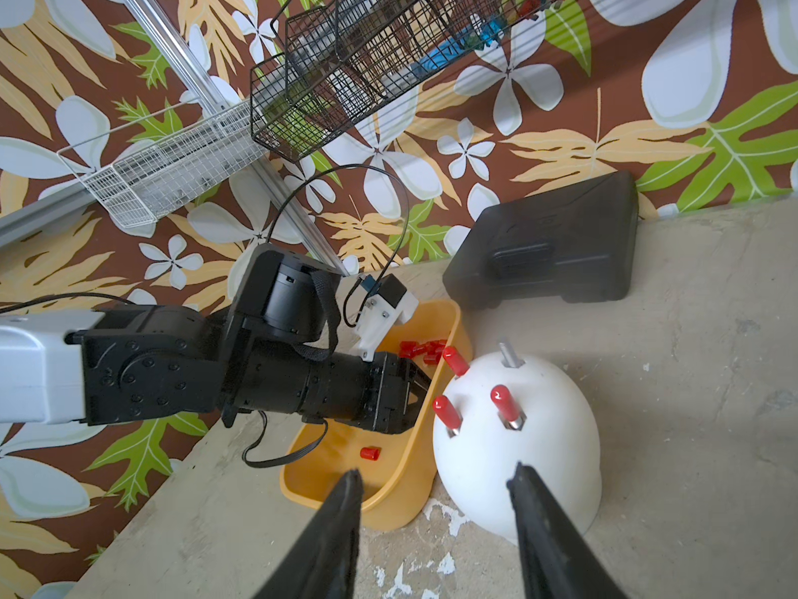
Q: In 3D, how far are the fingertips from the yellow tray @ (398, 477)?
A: 20.2 centimeters
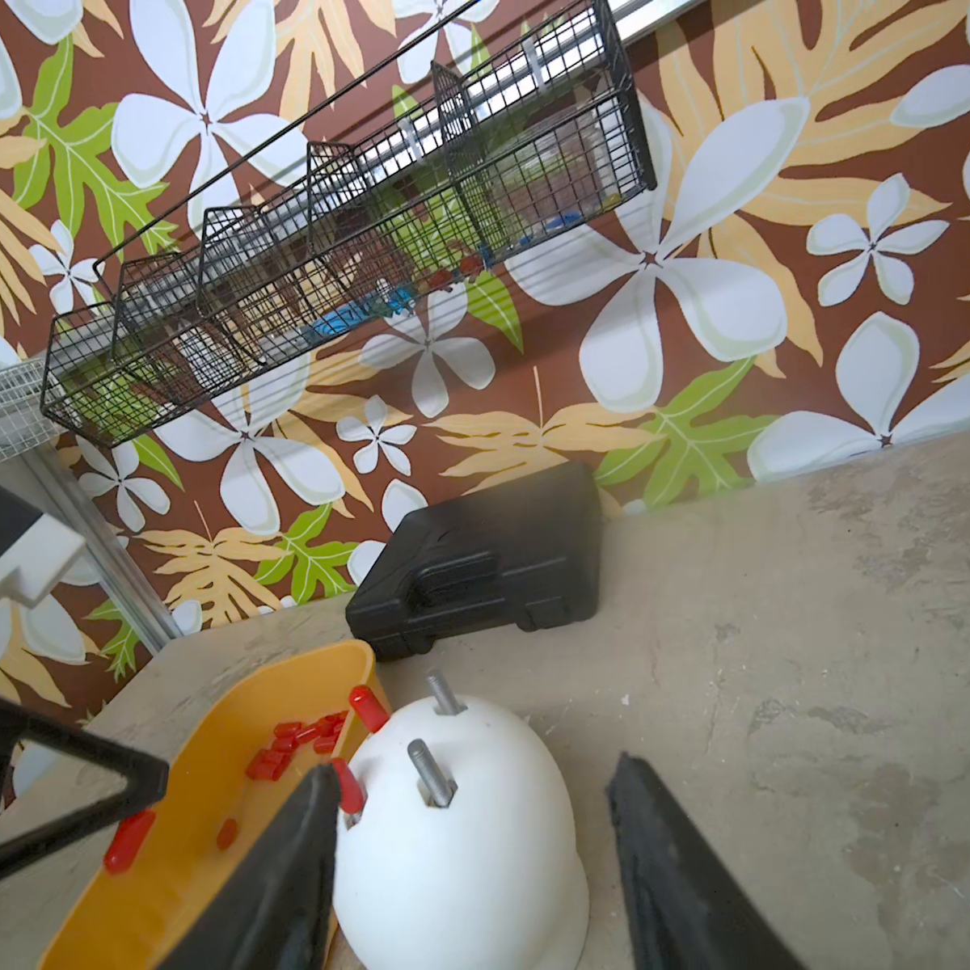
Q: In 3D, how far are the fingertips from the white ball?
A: 15.1 centimeters
